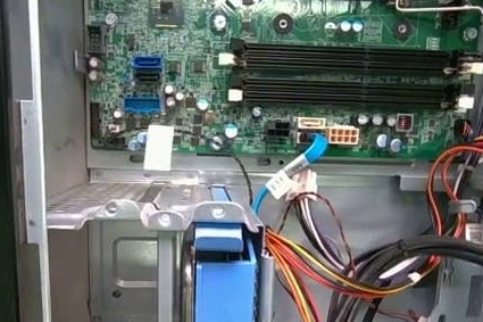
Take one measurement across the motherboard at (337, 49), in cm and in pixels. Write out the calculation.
Actual size ~ 24.4 cm
Opposite edges: (88, 49), (476, 49)
Size in pixels = 476 - 88 = 388 px
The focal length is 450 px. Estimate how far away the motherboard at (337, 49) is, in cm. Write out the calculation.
Depth = focal length * actual size / size in pixels = 450 * 24.4 / 388 = 28.3 cm
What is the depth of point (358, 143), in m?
0.294
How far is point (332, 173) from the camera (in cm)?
30.7
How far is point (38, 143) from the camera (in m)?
0.139
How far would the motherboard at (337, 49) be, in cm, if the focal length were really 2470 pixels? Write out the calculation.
Depth = focal length * actual size / size in pixels = 2470 * 24.4 / 388 = 155.3 cm
